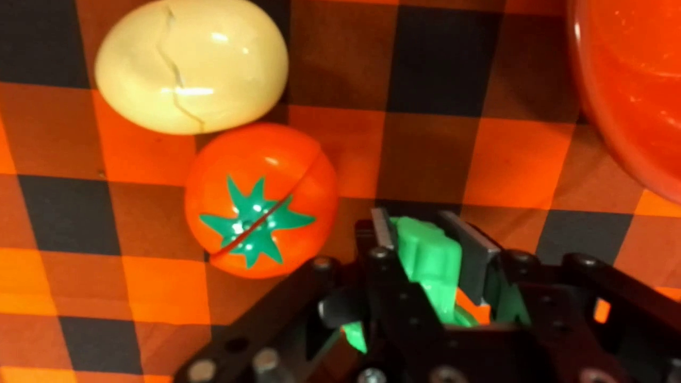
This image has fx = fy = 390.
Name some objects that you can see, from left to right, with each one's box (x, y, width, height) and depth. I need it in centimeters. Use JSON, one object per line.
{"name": "cream toy egg", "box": [95, 0, 193, 135], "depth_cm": 11.8}
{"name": "red toy tomato", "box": [185, 123, 153, 155], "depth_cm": 13.3}
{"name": "red plastic bowl", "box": [568, 0, 113, 203], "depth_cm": 15.2}

